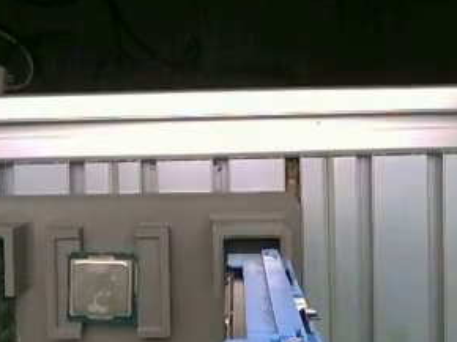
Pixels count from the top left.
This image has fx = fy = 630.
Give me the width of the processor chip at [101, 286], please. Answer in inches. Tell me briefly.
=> 1.4 inches or so.
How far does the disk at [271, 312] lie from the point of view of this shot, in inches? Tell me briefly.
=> The depth is 6.9 inches.
